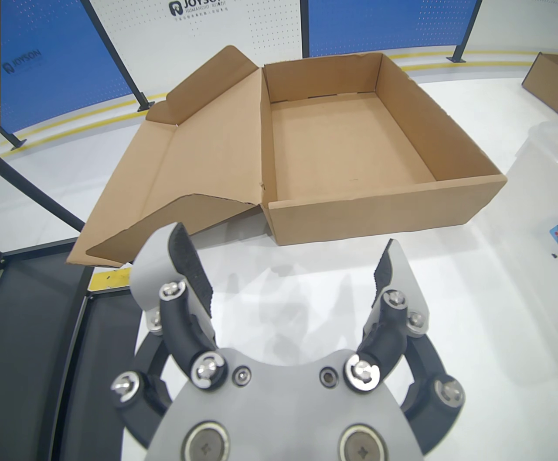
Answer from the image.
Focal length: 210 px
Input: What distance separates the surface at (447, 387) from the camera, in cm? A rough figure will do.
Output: Approx. 6 centimetres
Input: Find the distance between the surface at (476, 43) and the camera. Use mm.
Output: Approx. 1588 millimetres
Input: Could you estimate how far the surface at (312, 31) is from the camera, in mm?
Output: Approx. 1446 millimetres
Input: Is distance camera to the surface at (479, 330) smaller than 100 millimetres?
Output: No
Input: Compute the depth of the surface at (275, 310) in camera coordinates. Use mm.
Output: Approx. 198 millimetres
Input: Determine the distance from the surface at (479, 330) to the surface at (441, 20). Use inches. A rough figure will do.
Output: Approx. 97 inches
